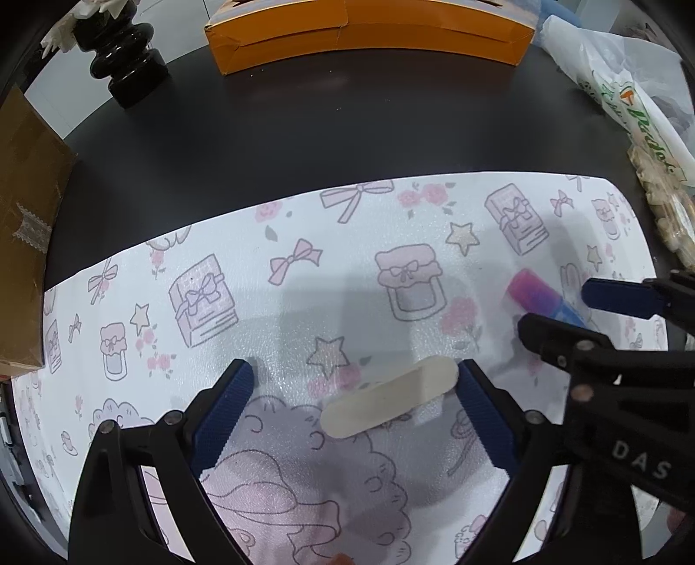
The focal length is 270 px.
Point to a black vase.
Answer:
[126,65]

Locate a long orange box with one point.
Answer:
(369, 34)

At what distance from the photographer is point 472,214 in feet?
0.44

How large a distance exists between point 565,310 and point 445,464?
0.315ft

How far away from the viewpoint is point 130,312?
0.12 metres

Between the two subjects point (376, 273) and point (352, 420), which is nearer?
point (352, 420)

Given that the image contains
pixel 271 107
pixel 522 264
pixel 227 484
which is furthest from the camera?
pixel 271 107

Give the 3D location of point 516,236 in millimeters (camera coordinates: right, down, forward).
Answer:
(94, -30, 133)

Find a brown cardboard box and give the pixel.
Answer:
[26, 226]

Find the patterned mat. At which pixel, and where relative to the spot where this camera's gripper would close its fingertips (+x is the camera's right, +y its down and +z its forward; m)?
[303,243], offset (-0.025, -0.057, 0.000)

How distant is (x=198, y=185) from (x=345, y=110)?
111 millimetres

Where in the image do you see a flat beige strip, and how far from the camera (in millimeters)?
(391, 401), 104 millimeters

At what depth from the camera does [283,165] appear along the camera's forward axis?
14.4cm

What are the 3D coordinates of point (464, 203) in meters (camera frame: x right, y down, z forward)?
(0.062, -0.047, 0.137)

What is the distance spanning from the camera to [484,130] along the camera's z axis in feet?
0.51

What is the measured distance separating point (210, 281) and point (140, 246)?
0.07 m

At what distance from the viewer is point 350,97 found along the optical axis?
16.1 cm

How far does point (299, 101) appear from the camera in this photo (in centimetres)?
16.0

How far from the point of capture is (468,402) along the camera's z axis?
0.10m

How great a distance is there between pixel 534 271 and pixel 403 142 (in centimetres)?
11.1

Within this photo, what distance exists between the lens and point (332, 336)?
11.9cm

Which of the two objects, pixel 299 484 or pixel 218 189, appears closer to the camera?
pixel 299 484
